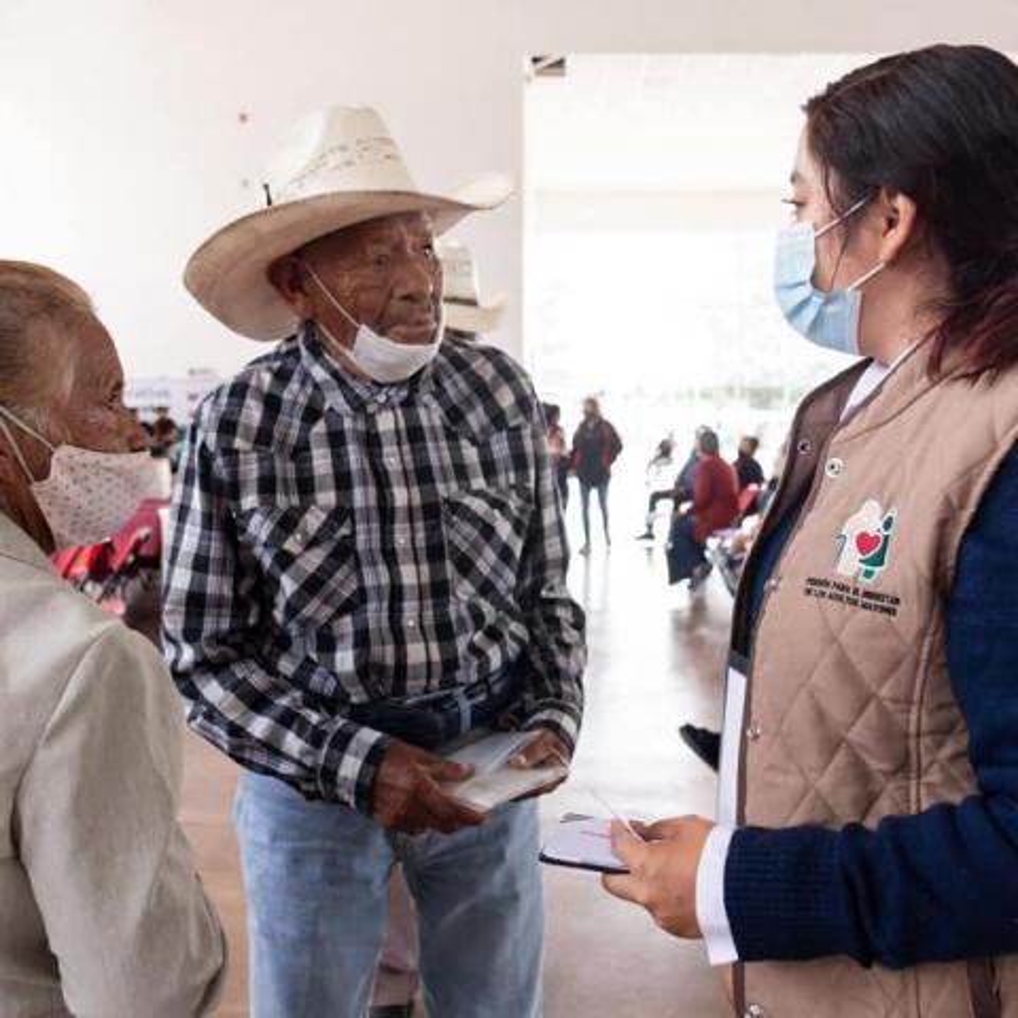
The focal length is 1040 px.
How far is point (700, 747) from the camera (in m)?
1.544
